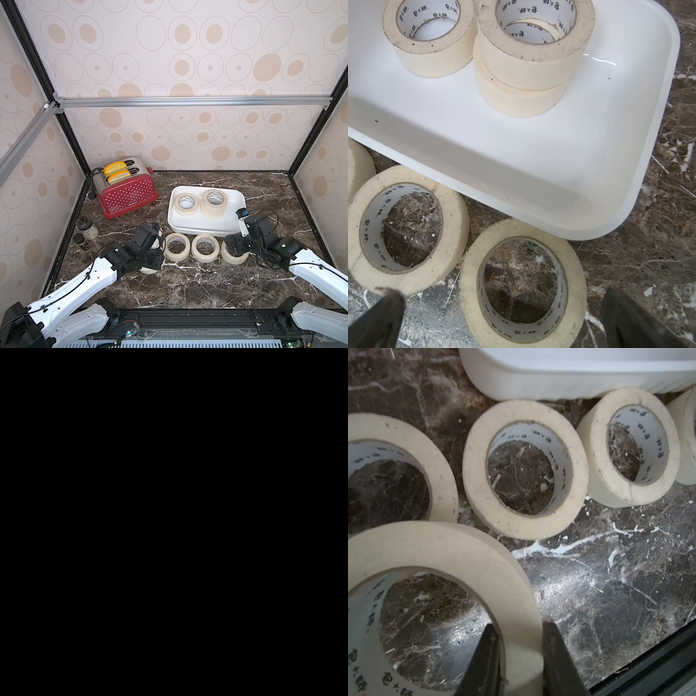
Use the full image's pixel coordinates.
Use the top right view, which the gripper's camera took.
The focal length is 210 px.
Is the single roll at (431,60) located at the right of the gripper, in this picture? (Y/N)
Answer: N
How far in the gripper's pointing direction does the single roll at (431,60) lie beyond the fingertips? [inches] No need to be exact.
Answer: ~9 in
